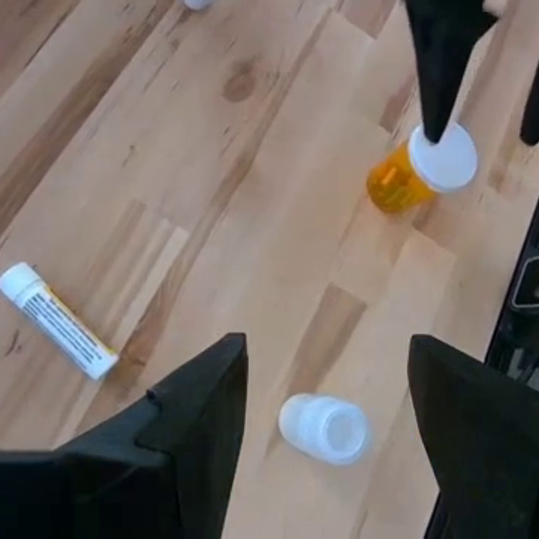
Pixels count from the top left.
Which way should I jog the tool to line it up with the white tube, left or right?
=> Left, as far as I can tell.
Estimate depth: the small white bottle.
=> I'd say 244 mm.
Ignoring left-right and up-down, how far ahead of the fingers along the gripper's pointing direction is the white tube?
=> 133 mm ahead.
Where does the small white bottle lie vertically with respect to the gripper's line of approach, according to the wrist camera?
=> Should be 101 mm down.
